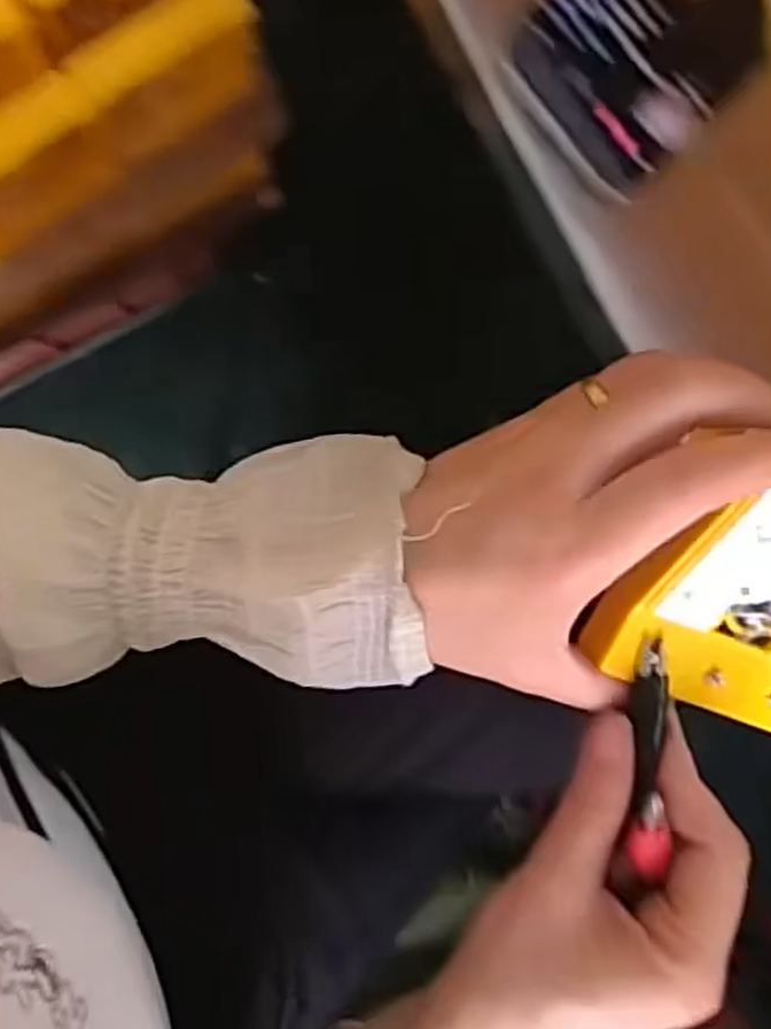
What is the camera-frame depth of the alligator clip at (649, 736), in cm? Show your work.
Edge pixels: (647, 639), (647, 885)
Physical span parallel to the image plane ≈ 8.0 cm
Span in pixels = 885 − 639 = 246 px
Focal length ≈ 890 px
Distance from the camera = focal length × physical span / span in pixels = 890 × 8.0 / 246 = 28.9 cm
